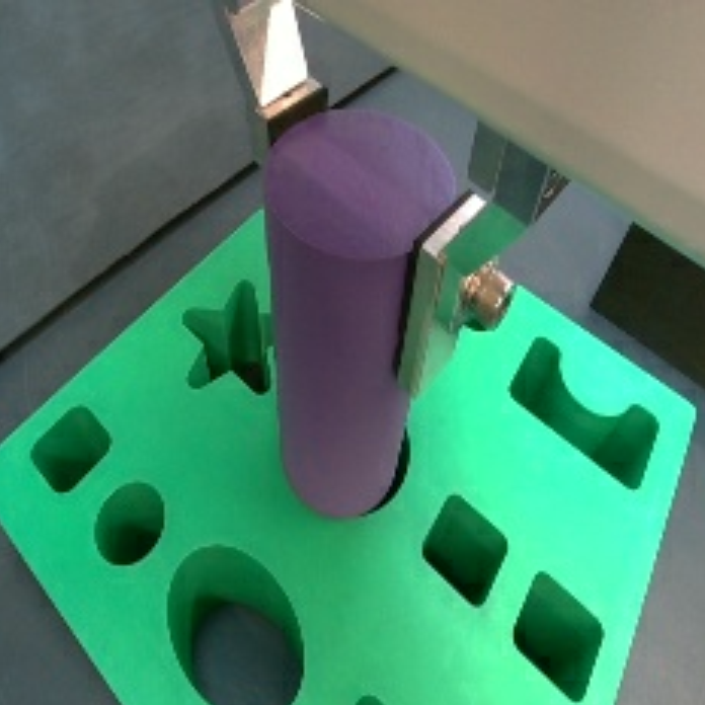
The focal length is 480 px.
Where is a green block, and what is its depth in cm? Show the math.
Pixel: (481, 621)
Edges: (13, 437), (635, 614)
Apparent size = sqrt((635 - 13)**2 + (614 - 437)**2) = 647 px
Real size ~ 25.4 cm
Depth = focal length * real size / apparent size = 480 * 25.4 / 647 = 18.8 cm
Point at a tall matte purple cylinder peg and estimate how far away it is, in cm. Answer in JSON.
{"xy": [347, 199], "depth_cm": 11.9}
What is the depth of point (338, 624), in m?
0.171
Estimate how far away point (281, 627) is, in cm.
20.8
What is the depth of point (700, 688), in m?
0.213
